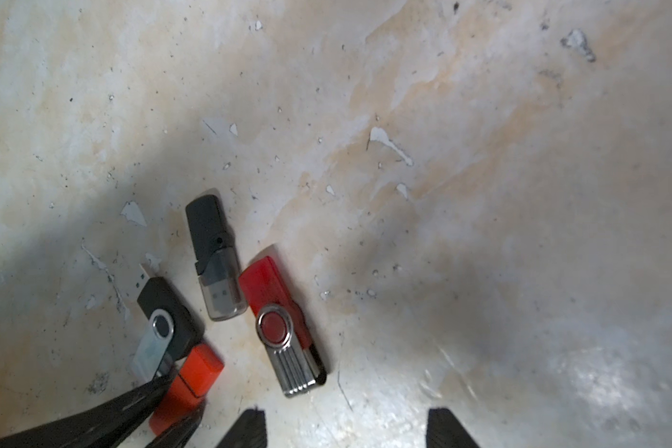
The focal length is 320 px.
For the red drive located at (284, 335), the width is 2.1 cm.
